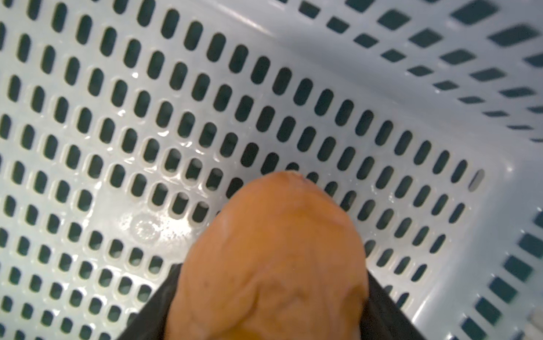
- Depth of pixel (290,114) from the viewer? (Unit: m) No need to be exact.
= 0.11
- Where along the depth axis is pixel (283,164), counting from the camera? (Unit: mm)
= 118
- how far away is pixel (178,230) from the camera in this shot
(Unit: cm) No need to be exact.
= 12
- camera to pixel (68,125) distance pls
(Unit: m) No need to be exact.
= 0.10
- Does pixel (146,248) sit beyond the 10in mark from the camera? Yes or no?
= No.
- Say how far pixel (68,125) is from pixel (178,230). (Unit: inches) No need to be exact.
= 3
